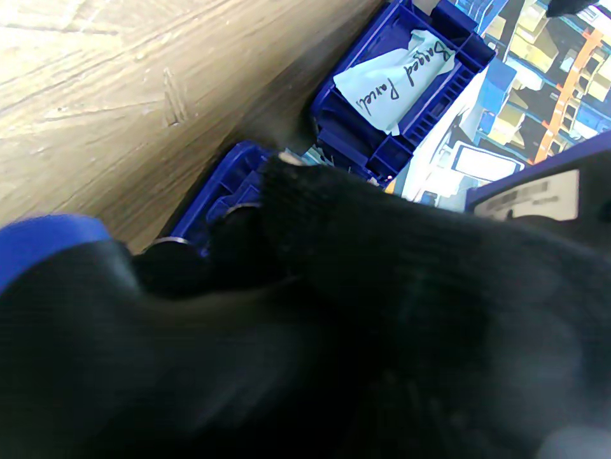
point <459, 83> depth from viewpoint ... 403 mm
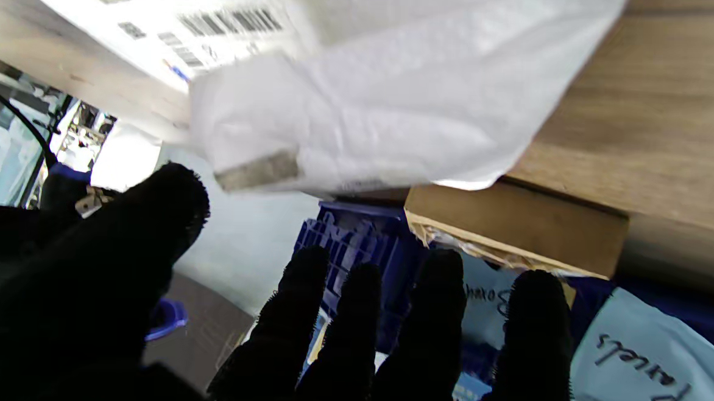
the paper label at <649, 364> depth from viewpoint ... 248 mm
